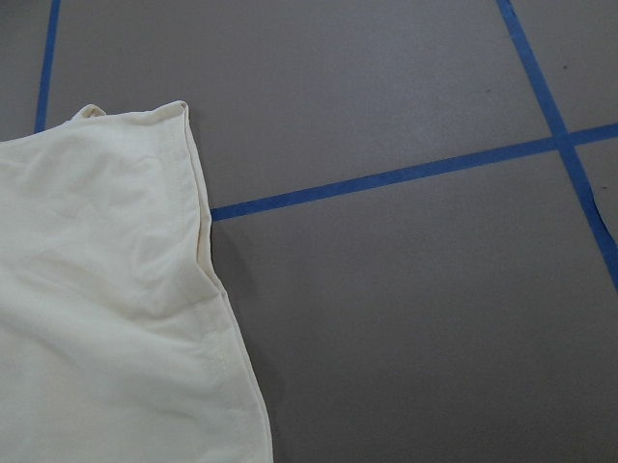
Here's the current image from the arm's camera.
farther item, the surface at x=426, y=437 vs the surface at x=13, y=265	The surface at x=13, y=265
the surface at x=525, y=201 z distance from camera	0.28 m
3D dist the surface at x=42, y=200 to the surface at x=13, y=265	0.06 m
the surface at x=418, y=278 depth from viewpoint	0.28 m
